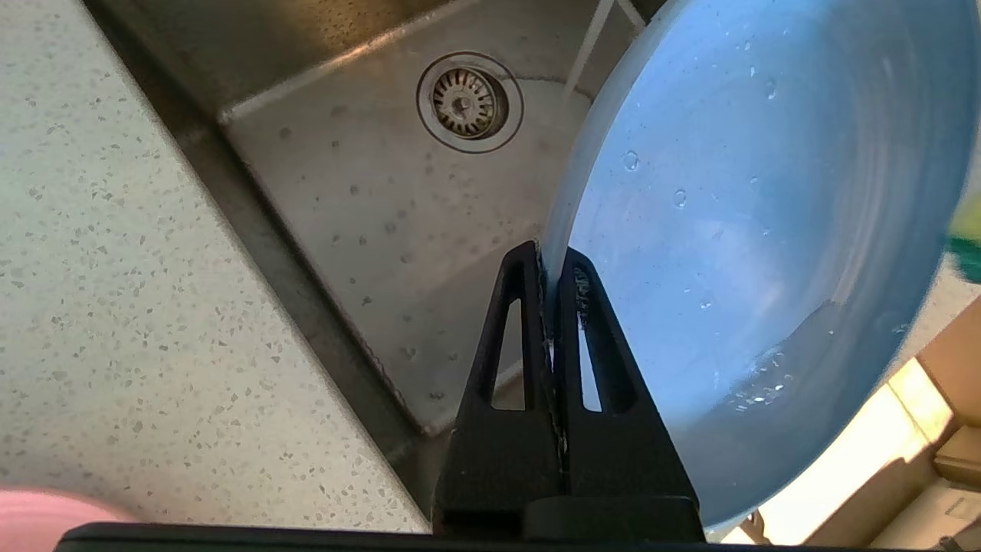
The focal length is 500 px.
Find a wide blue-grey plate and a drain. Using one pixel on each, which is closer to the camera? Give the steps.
Wide blue-grey plate: at (775, 343), depth: about 21.5 cm
Drain: at (468, 93), depth: about 54.6 cm
Comparison: 21.5 < 54.6
Closer: wide blue-grey plate
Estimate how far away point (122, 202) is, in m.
0.258
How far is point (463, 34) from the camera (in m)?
0.556
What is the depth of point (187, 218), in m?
0.264
